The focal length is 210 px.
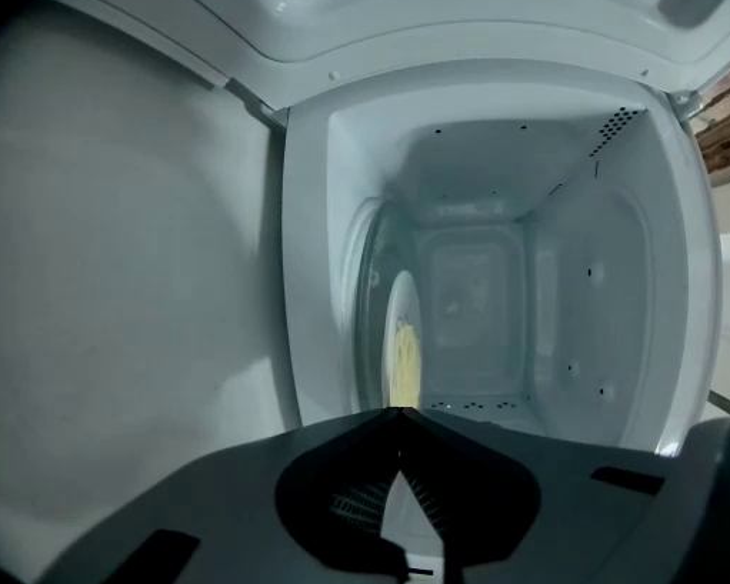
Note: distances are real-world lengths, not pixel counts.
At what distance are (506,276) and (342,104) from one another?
298 mm

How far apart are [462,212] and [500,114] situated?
194mm

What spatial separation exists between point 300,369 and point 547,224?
0.30 meters

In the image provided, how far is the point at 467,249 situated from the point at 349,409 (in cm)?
28.1

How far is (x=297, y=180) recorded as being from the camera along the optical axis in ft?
0.34

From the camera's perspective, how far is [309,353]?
10.5 centimetres

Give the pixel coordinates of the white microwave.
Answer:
(613, 307)

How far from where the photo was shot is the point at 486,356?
0.29 metres

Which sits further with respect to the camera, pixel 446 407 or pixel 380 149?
pixel 446 407

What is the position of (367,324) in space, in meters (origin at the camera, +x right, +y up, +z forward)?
(0.001, -0.018, 0.115)

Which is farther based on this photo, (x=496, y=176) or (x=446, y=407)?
(x=446, y=407)

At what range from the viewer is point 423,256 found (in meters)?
0.32

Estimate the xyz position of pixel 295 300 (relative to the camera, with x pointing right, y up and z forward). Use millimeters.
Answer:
(-35, -4, 107)

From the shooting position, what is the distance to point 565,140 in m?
0.09

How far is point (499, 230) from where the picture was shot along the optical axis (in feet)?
0.90

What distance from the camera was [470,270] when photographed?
297 mm

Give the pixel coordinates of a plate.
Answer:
(396,310)

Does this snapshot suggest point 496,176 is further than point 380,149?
Yes

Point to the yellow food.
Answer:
(403, 356)

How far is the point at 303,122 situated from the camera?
0.10 metres
